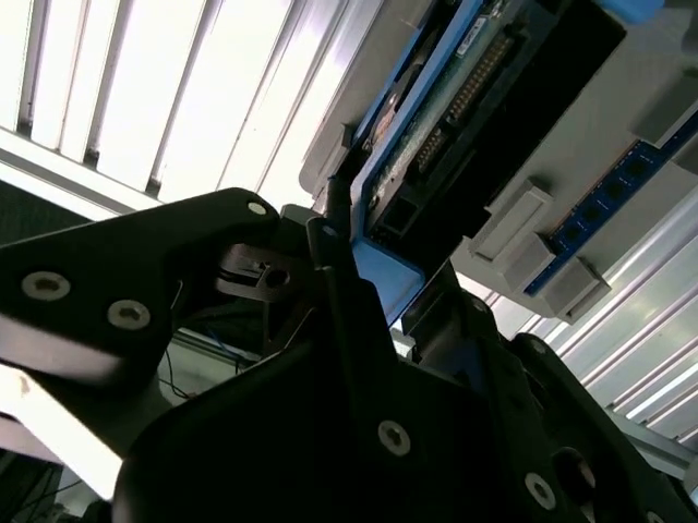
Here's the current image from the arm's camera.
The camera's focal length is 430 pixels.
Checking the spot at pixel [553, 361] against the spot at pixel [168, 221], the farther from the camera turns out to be the spot at pixel [553, 361].
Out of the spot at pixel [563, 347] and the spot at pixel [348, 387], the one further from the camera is the spot at pixel [563, 347].
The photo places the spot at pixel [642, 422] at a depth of 0.369 m.
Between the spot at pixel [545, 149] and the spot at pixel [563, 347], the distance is 0.163 m.
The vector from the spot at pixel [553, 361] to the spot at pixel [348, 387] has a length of 0.073 m.
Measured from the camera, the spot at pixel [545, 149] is 0.243 m away.
